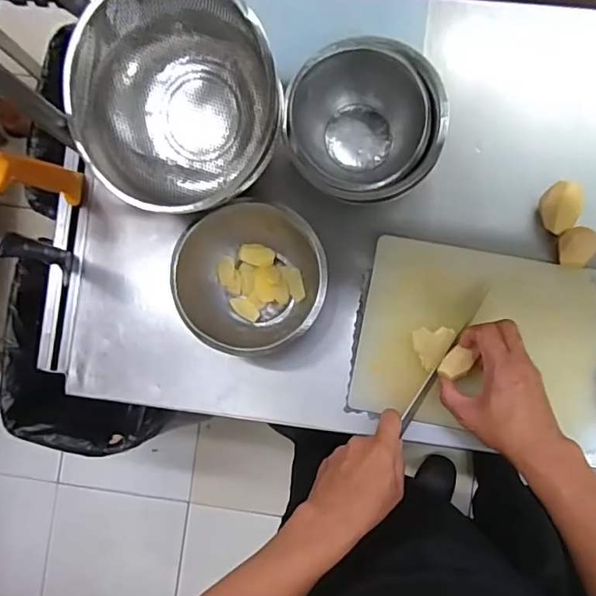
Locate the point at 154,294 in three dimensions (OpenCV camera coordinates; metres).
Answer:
(-0.176, 0.001, 0.675)

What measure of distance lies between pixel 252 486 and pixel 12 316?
32.20 inches

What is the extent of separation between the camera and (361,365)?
592mm

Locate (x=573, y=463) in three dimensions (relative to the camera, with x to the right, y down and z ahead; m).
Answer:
(0.254, 0.152, 0.421)

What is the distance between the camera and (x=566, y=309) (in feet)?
1.835

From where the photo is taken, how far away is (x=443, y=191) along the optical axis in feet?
2.005

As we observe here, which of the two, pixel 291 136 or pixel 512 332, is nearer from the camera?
pixel 512 332

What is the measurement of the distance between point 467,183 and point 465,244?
2.94 inches

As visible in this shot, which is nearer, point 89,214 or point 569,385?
point 569,385

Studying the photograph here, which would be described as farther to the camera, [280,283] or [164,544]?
[164,544]

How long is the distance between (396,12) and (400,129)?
140 millimetres

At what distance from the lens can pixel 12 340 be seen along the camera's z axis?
3.577ft

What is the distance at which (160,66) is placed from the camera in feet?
2.096

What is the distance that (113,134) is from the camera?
0.631 meters

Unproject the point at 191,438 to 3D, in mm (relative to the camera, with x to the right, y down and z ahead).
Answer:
(-313, 427, 1524)

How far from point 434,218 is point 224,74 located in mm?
282

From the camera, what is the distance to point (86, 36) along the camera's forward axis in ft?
1.901

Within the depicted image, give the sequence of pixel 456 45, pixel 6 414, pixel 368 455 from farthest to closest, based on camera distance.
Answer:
1. pixel 6 414
2. pixel 456 45
3. pixel 368 455

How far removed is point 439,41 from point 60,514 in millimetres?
1603

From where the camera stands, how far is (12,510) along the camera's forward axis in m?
1.580

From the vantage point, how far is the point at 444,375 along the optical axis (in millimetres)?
531

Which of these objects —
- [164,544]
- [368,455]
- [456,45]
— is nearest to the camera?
[368,455]

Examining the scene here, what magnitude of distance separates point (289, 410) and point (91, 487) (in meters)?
1.215
